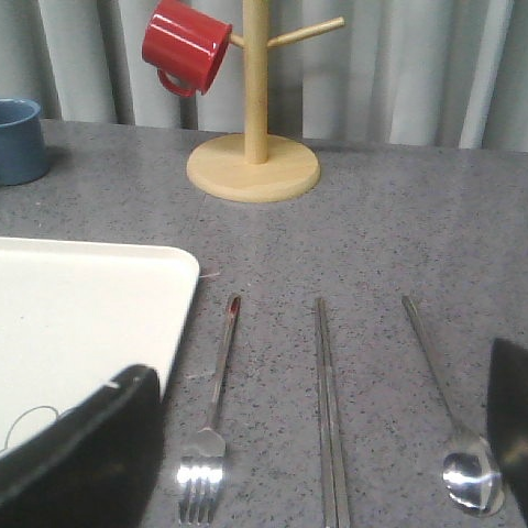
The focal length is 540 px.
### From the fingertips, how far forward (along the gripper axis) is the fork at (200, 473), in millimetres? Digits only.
149

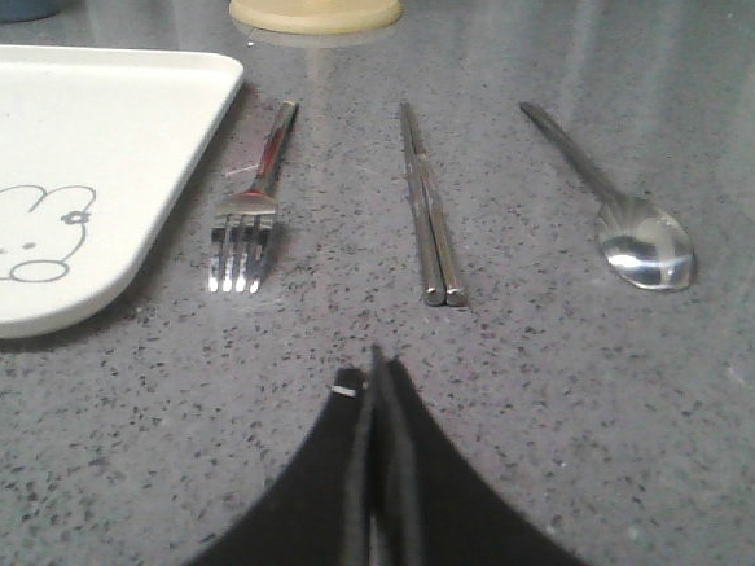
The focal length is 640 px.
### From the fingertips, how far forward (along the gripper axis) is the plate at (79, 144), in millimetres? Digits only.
226

